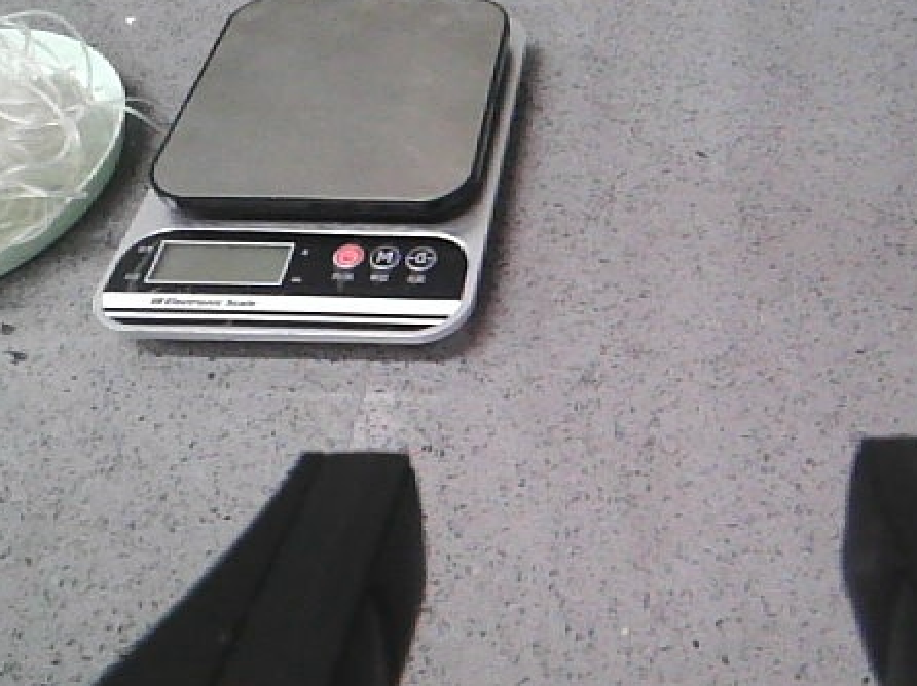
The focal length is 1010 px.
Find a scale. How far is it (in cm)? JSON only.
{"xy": [317, 210], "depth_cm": 41.0}
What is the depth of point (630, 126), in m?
0.484
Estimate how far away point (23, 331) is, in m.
0.412
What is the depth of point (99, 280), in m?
0.429
